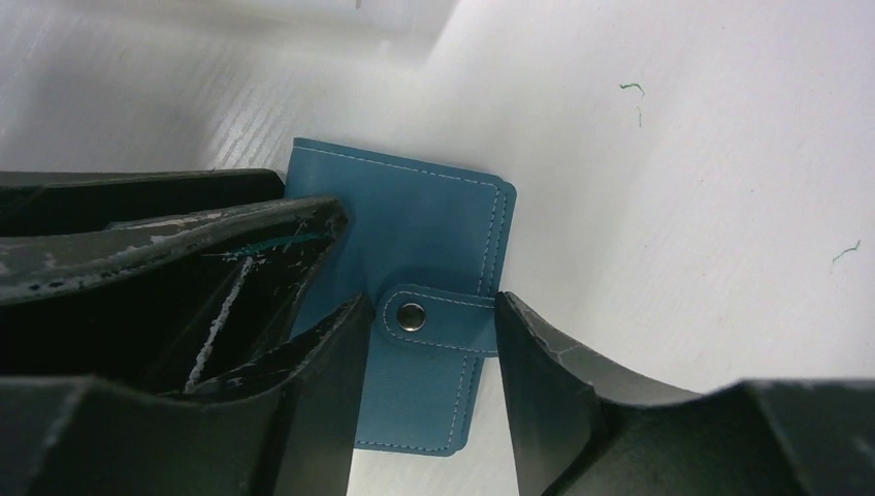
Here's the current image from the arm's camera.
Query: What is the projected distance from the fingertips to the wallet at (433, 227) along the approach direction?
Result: Around 2.4 centimeters to go.
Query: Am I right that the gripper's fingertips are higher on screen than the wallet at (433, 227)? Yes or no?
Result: No.
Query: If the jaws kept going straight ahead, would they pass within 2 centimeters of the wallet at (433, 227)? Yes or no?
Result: yes
